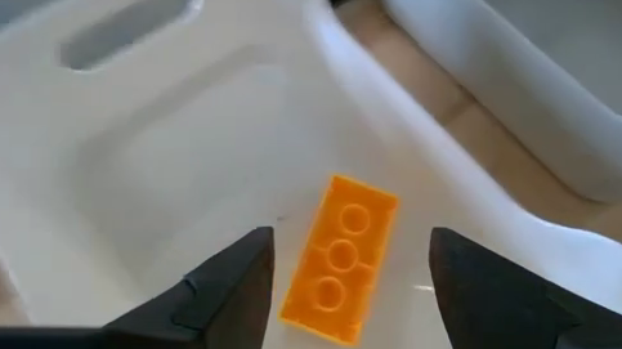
- I want to know how far the orange block located at (341, 259) is from the camera.
- 16.9 cm
- I need the length of the orange block located at (341, 259).
- 6.4 cm
- Looking at the picture, what's the actual width of the orange block located at (341, 259)?
- 3.1 cm
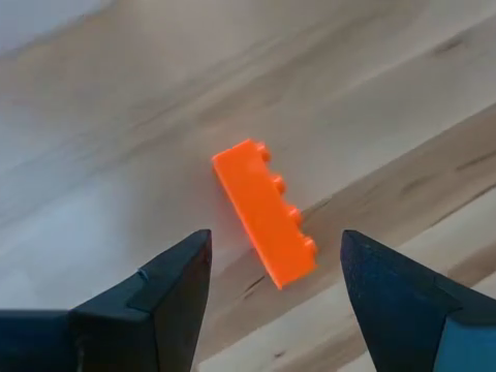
- I want to know how far the small orange studded plastic brick located at (265, 211) is from the camera.
- 14.5 cm
- I need the length of the small orange studded plastic brick located at (265, 211).
- 6.4 cm
- Looking at the picture, what's the actual width of the small orange studded plastic brick located at (265, 211)?
- 2.2 cm
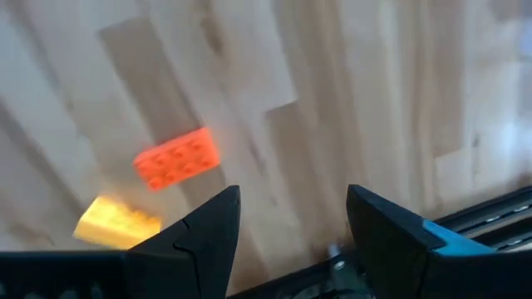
- I want to know how far the orange-red block located at (177, 159) is from the camera.
- 22.3 cm
- I need the length of the orange-red block located at (177, 159).
- 6.8 cm
- Looking at the picture, what's the actual width of the orange-red block located at (177, 159)?
- 3.5 cm
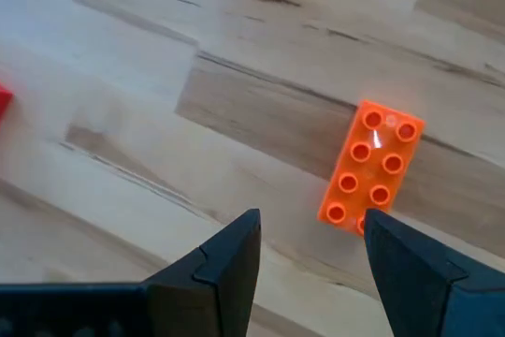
- I want to know how far the orange block located at (371, 168) is from the camera.
- 14.5 cm
